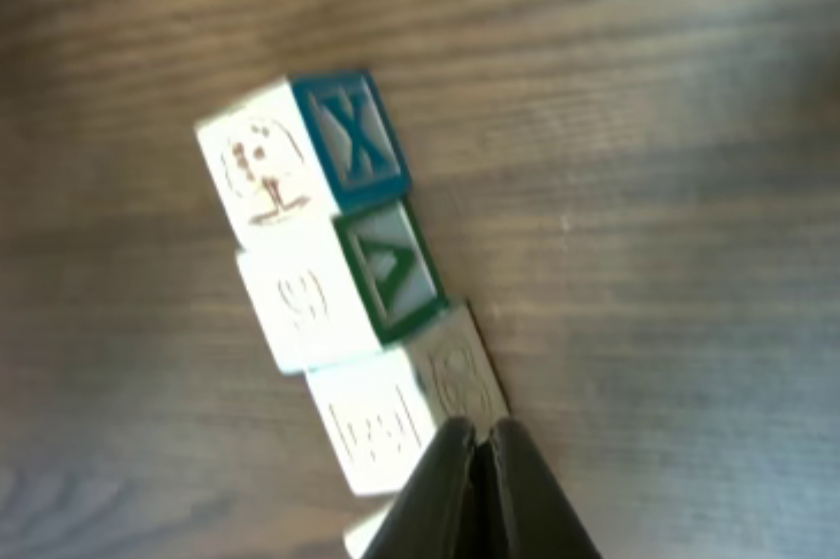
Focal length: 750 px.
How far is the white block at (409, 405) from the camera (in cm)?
17.1
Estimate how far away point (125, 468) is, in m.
0.25
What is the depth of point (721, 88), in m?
0.14
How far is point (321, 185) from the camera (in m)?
0.15
